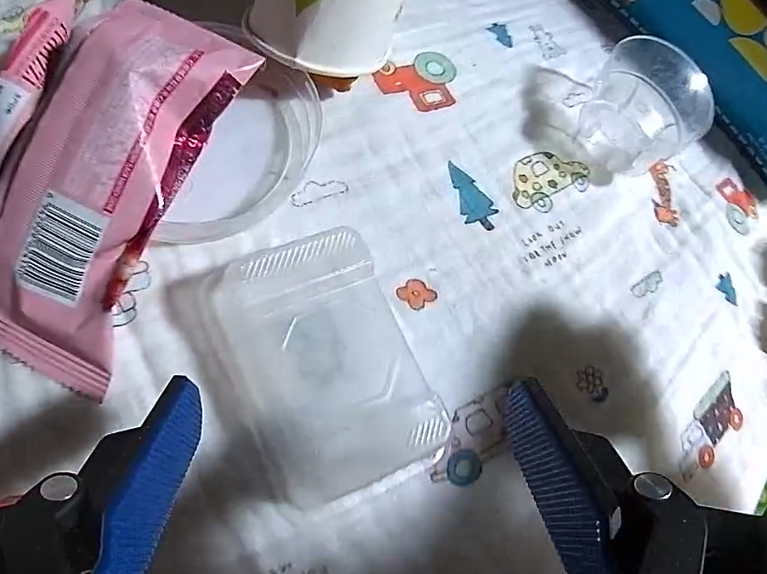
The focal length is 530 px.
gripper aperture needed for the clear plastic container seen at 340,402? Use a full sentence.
Measured across, the clear plastic container seen at 340,402 comes to 0.056 m.
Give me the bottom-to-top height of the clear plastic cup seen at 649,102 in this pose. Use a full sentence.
The clear plastic cup seen at 649,102 rises 0.056 m from the table.
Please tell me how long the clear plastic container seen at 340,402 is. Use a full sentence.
The actual length of the clear plastic container seen at 340,402 is close to 0.086 m.
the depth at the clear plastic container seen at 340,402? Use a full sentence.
Measured from the camera, the clear plastic container seen at 340,402 is 0.163 m away.
